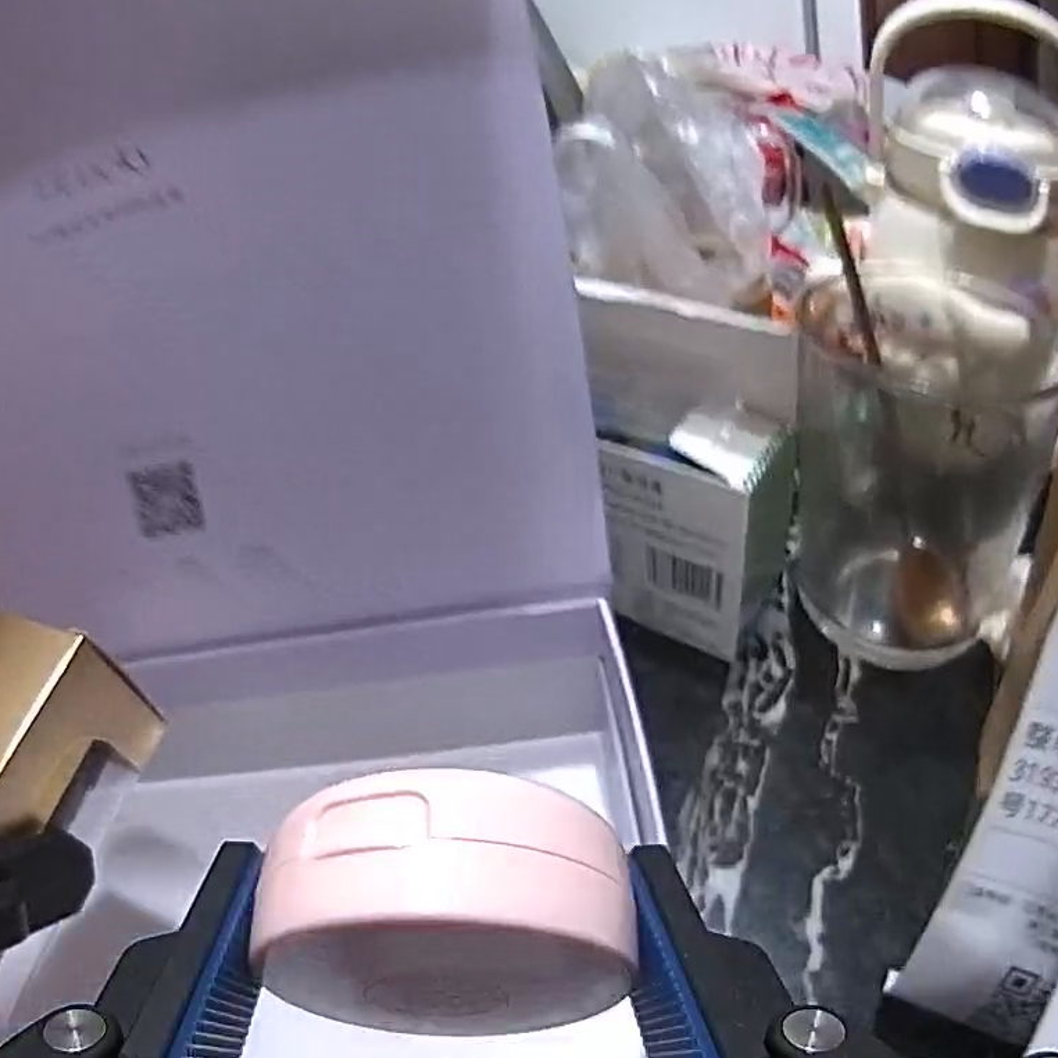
Ignore everything else; how wide is the round pink compact seen at <435, 901>?
The round pink compact seen at <435, 901>: about 4.4 centimeters.
Which one is more distant from the lens: the lilac box or the round pink compact seen at <435, 901>?
The lilac box is farther.
